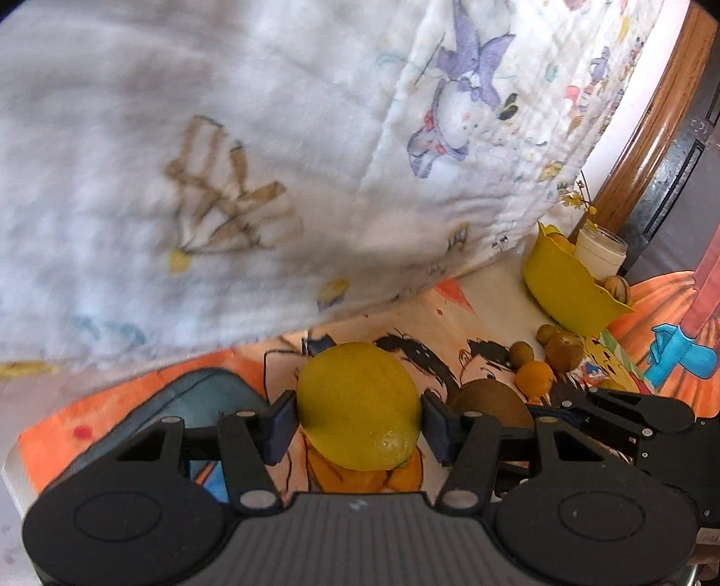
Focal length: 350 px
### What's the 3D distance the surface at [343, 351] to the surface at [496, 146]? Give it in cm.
11.3 centimetres

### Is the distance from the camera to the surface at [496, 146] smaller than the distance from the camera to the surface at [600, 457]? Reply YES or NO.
NO

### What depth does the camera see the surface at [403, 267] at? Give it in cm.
14.9 centimetres

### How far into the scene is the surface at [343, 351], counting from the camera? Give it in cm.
13.8 centimetres

